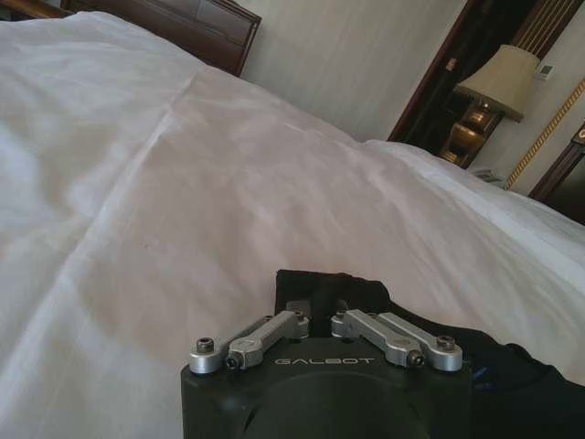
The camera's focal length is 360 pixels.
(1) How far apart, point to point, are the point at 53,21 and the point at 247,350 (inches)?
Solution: around 34.5in
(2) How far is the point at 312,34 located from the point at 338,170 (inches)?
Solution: around 106.3in
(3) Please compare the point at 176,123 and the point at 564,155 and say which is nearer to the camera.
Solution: the point at 176,123
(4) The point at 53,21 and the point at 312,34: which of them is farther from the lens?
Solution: the point at 312,34
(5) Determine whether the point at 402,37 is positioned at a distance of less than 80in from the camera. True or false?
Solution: false
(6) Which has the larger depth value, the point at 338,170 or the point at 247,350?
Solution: the point at 338,170
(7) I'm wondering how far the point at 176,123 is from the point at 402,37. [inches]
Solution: around 125.4in
